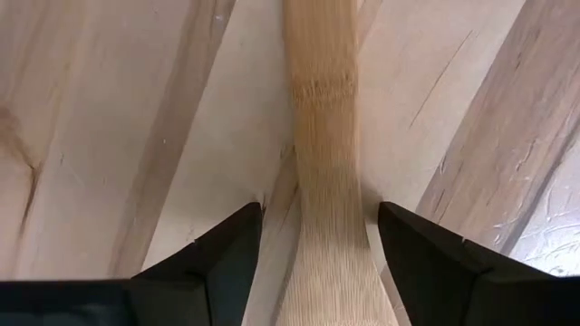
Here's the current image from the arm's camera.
How much left-right adjustment before the fingers are lined up with the utensil at pixel (x=328, y=208)? Tell me briefly.
Best guess: 0.2 centimetres right.
Tell me how far into the scene the utensil at pixel (x=328, y=208) sits, measured from the camera. Tell me briefly.
It's about 10.4 centimetres away.
Find the gripper-frame vertical offset from the pointing axis to the utensil at pixel (x=328, y=208). Tell me briefly.
Move 0.4 centimetres up.
